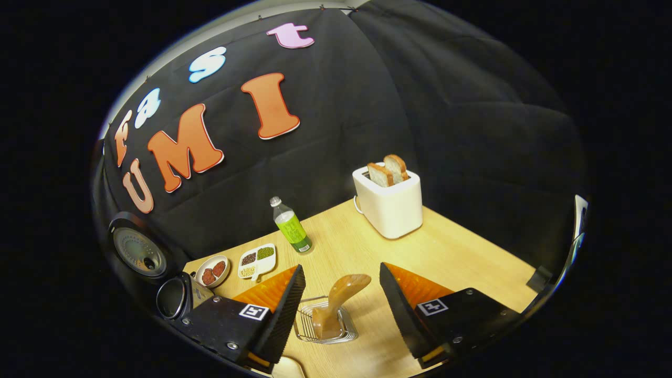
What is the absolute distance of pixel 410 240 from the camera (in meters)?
0.378

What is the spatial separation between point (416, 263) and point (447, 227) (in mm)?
144

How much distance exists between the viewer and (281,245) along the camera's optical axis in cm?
54.4

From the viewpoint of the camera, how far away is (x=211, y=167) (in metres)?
0.508

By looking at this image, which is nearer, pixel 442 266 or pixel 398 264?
pixel 442 266

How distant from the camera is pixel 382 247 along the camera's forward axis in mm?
396

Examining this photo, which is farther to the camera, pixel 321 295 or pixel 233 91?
pixel 233 91

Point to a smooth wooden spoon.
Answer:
(338,302)

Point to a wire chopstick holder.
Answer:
[325,328]

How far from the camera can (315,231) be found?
1.869 ft

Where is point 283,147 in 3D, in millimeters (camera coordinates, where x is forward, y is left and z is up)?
(582, 199, 189)

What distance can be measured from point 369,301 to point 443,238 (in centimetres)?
23.8

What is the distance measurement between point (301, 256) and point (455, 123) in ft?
2.495

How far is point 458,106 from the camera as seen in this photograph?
0.411 m

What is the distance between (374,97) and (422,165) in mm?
412

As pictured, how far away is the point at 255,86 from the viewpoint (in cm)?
45.0

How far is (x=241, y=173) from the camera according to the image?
22.17 inches

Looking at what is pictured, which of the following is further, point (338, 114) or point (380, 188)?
point (338, 114)

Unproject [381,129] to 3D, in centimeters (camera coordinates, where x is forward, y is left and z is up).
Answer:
(66.0, -19.3, 30.6)
